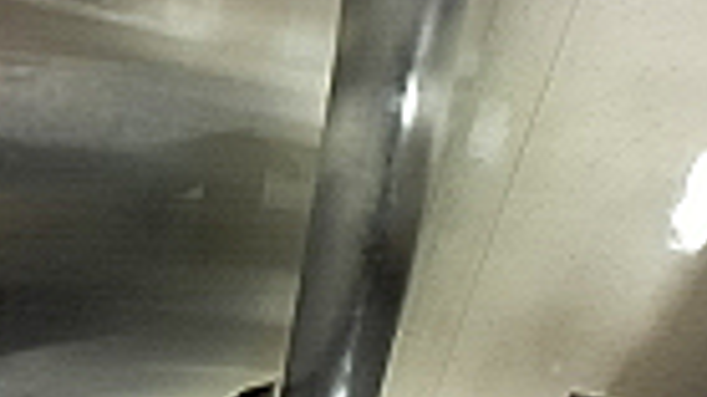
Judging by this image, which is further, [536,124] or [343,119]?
[536,124]

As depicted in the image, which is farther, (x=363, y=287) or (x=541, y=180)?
(x=541, y=180)

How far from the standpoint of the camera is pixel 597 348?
85.4 centimetres

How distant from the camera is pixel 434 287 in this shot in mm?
864

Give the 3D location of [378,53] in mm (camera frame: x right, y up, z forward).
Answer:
(5, 26, 84)

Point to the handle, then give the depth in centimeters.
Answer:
(363, 201), 8.8 centimeters

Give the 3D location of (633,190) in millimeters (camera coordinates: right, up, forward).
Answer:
(473, 13, 783)

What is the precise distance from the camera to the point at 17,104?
18.9 cm

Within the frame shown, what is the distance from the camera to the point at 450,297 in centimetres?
86.5

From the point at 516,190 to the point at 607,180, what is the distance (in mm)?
149

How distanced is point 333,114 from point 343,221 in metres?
0.021

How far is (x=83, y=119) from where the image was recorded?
208 mm

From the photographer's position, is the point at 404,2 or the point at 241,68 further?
the point at 241,68

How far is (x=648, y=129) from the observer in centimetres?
76.5

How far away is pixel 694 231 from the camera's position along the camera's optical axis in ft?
2.564

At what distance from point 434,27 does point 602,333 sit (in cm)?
92.1

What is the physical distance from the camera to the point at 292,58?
25.8 cm

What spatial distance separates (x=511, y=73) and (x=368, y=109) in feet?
2.535
